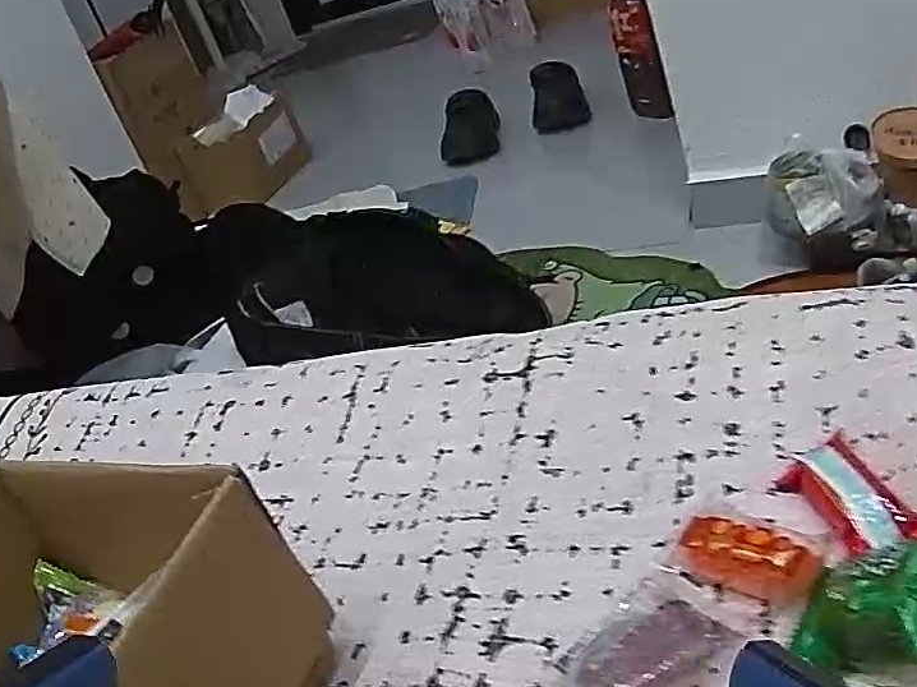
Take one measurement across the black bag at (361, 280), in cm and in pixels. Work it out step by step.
True size ≈ 35.3 cm
Opposite edges: (236, 297), (502, 263)
Apparent size = √((502 - 236)² + (297 - 263)²) = 268 px
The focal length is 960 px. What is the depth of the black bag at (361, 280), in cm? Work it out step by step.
Depth = focal length · true size / apparent size = 960 · 35.3 / 268 = 126.4 cm
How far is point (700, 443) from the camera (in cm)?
37.4
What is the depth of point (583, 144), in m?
1.728
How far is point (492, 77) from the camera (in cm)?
216.9
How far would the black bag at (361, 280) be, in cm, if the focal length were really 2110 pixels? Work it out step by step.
Depth = focal length · true size / apparent size = 2110 · 35.3 / 268 = 277.9 cm
